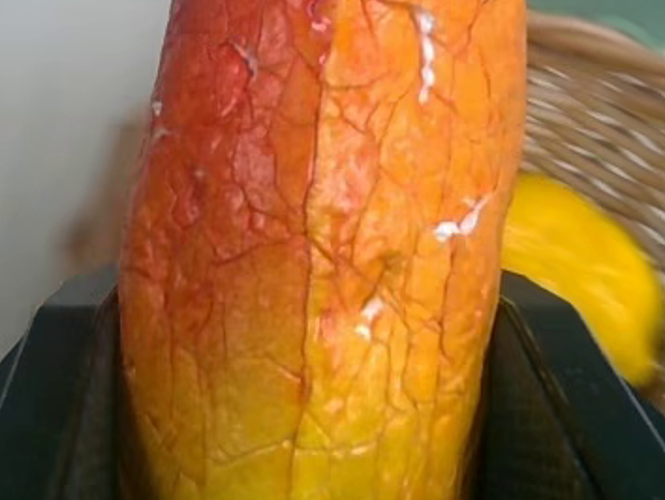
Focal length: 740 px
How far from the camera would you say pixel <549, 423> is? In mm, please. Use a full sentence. The camera sees pixel <549, 423> at a depth of 66 millimeters.
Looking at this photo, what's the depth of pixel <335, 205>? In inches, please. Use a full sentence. Seen from the camera, pixel <335, 205> lies at a depth of 2.5 inches.
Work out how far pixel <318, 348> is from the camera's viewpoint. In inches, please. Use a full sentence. The depth of pixel <318, 348> is 2.4 inches.
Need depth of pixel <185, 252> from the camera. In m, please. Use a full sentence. Pixel <185, 252> has a depth from the camera of 0.066 meters.
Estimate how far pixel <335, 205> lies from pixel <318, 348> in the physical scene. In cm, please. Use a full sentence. The direct distance between pixel <318, 348> and pixel <335, 205> works out to 1.2 centimeters.
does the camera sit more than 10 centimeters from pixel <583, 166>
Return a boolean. True
